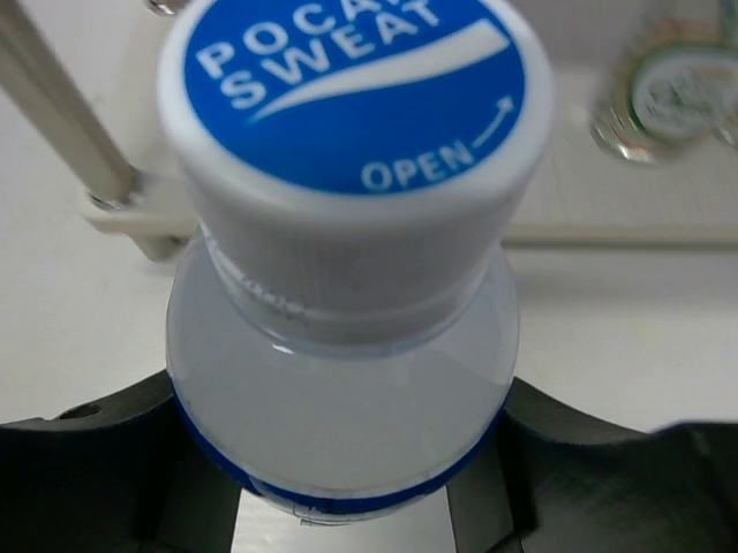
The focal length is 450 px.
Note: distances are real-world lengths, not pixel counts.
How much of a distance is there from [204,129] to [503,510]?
7.1 centimetres

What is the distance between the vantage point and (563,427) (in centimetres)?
6.8

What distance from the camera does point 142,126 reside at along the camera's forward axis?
0.265m

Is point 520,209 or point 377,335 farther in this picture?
point 520,209

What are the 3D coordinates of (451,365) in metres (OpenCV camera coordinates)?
(0.015, 0.015, 0.081)

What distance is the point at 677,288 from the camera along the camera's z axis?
0.996 ft

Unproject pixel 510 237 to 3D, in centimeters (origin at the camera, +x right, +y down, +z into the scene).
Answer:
(8.0, -2.3, 25.3)

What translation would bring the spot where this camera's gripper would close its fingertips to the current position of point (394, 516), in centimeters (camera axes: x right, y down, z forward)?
(2.1, 11.0, 9.2)

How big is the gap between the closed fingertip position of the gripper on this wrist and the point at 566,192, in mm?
173

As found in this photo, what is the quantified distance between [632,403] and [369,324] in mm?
269

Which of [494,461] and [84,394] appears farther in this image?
[84,394]

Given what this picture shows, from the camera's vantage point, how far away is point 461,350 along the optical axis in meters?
0.082

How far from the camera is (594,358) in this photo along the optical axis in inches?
11.10

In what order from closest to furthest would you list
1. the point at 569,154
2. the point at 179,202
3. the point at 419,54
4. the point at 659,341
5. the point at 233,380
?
the point at 419,54, the point at 233,380, the point at 179,202, the point at 569,154, the point at 659,341

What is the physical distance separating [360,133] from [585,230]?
0.233 m

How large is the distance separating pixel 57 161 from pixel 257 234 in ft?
1.187

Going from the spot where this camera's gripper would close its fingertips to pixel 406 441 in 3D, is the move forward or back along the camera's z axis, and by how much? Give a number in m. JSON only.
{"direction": "back", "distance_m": 0.070}

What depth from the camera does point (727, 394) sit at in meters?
0.275

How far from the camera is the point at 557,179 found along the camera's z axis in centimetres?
25.9

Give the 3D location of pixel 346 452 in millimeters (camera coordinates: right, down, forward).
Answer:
(-4, 30, 79)

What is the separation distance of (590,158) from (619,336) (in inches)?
4.53

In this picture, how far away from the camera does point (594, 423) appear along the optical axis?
0.073 meters

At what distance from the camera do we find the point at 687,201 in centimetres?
25.6

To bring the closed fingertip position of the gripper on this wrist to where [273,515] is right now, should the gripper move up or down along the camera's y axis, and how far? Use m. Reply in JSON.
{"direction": "down", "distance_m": 0.109}

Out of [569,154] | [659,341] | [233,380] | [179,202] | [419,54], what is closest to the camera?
[419,54]

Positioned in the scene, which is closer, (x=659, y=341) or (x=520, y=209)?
(x=520, y=209)

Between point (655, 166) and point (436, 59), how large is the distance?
26.8 centimetres
